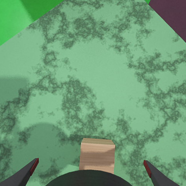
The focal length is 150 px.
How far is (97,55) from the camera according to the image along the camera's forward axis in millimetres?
263

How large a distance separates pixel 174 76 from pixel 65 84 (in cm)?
18.8

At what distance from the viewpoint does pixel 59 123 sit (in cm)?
24.5

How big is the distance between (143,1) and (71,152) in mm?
301

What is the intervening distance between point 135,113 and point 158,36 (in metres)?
0.15

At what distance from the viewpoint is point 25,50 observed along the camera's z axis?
0.27 metres

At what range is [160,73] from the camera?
257 mm

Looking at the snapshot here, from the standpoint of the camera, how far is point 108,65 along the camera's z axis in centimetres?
26.0

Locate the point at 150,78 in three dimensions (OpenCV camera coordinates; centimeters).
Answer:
(10.0, -2.6, 25.6)

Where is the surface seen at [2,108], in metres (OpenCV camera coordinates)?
(-0.151, 0.026, 0.250)

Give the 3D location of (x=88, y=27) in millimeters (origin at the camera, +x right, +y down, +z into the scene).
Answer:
(-9, -121, 271)

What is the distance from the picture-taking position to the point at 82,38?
0.27 m

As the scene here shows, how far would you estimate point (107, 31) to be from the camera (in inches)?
10.61

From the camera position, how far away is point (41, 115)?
9.75 inches

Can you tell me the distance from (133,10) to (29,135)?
11.32 inches

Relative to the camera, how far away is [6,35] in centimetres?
110.5
